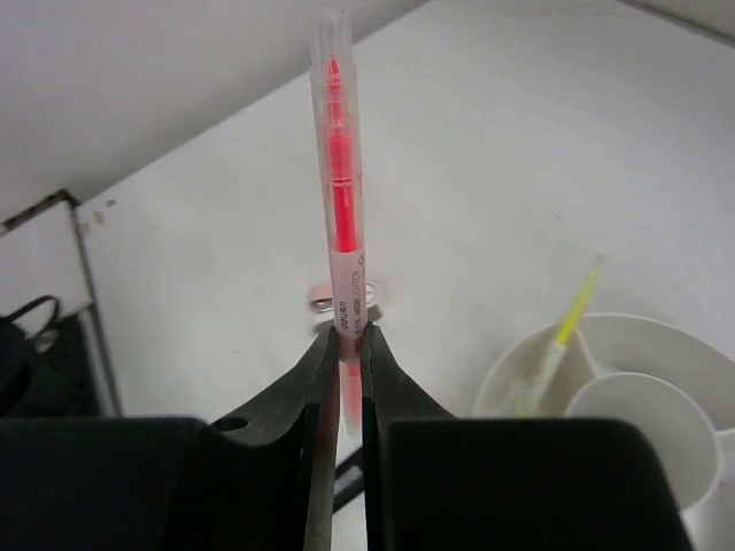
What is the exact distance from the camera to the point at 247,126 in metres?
0.576

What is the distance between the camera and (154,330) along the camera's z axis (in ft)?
1.462

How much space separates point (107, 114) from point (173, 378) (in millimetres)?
354

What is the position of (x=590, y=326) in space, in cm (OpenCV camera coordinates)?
(12.8, 2.8, 26.2)

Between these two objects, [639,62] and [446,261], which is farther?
[639,62]

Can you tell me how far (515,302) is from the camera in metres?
0.371

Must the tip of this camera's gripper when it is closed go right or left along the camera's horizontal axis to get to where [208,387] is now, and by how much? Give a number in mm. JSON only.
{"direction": "left", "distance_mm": 137}

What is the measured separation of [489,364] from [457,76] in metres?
0.352

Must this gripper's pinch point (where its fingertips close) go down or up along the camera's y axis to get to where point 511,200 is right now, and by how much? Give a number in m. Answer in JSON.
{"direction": "up", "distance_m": 0.092}

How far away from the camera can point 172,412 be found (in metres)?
0.394

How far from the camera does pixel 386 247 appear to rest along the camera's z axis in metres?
0.429

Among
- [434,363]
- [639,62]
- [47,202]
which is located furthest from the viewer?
[47,202]

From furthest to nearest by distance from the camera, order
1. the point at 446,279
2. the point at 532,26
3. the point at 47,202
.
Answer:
the point at 47,202 → the point at 532,26 → the point at 446,279

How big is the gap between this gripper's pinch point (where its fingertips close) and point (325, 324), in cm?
23.3

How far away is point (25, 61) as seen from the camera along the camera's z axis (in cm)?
47.8

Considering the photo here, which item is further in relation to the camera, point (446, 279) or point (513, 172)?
point (513, 172)

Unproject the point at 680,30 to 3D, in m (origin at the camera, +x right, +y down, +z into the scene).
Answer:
(0.332, -0.266, 0.480)

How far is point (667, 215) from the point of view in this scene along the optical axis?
0.377 meters

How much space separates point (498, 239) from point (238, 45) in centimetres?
41.9

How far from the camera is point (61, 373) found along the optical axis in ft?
1.427

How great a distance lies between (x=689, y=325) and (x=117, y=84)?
0.631 m

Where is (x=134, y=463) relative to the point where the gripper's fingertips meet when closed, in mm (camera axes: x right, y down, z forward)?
(-11, -6, -118)

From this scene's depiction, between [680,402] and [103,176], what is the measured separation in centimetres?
66.1

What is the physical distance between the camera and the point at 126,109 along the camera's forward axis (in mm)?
557

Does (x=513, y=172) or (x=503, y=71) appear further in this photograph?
(x=503, y=71)

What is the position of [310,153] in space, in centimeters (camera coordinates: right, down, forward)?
(-6.8, -14.4, 52.2)

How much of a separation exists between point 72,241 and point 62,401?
0.235m
